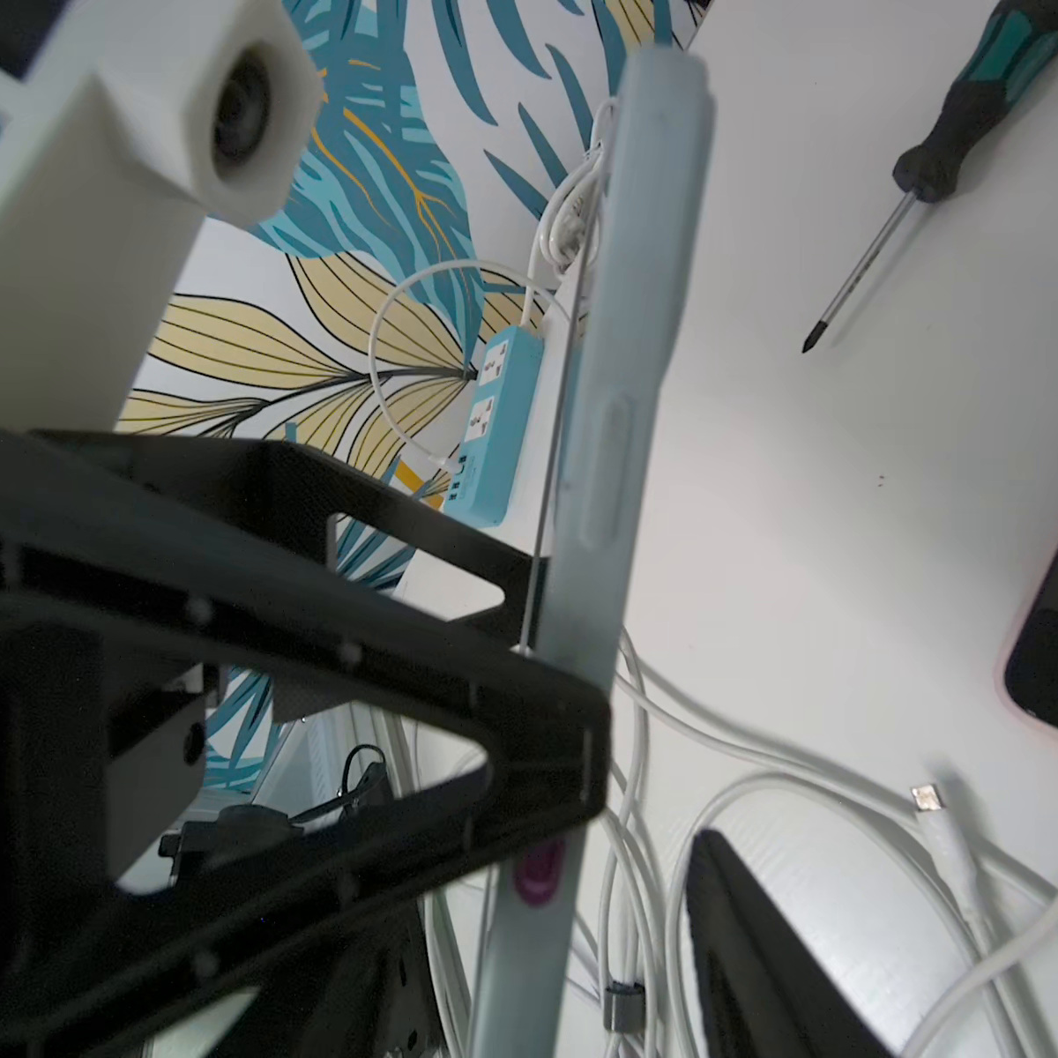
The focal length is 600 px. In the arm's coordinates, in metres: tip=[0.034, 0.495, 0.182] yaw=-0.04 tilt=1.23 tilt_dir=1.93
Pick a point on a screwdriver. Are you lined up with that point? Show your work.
Screwdriver: at (1006, 60)
Spot straight below the gripper: (546, 859)
Error right in the picture ≈ 0.126 m
Error up in the picture ≈ 0.263 m
Picture right, in the arm's axes = (cos(yaw), sin(yaw)) = (cos(-0.04), sin(-0.04)) = (0.999, -0.040)
Picture up, in the arm's axes = (-sin(yaw), cos(yaw)) = (0.040, 0.999)
Move = error right × picture right + error up × picture up = 0.126 × (0.999, -0.040) + 0.263 × (0.040, 0.999) = (0.136, 0.258) m
Goal = tip + move = (0.034, 0.495) + (0.136, 0.258) = (0.170, 0.753) m
Distance to move = √(0.136² + 0.258²) = 0.292 m
Lined up (within 0.02 m)? 0.292 ≥ 0.02, so no
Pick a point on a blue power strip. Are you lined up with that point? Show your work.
Blue power strip: at (477, 501)
Spot straight below the gripper: (546, 859)
Error right in the picture ≈ -0.239 m
Error up in the picture ≈ 0.260 m
Picture right, in the arm's axes = (cos(yaw), sin(yaw)) = (cos(-0.04), sin(-0.04)) = (0.999, -0.040)
Picture up, in the arm's axes = (-sin(yaw), cos(yaw)) = (0.040, 0.999)
Move = error right × picture right + error up × picture up = -0.239 × (0.999, -0.040) + 0.260 × (0.040, 0.999) = (-0.228, 0.269) m
Goal = tip + move = (0.034, 0.495) + (-0.228, 0.269) = (-0.194, 0.764) m
Distance to move = √((-0.228)² + 0.269²) = 0.353 m
Lined up (within 0.02 m)? 0.353 ≥ 0.02, so no
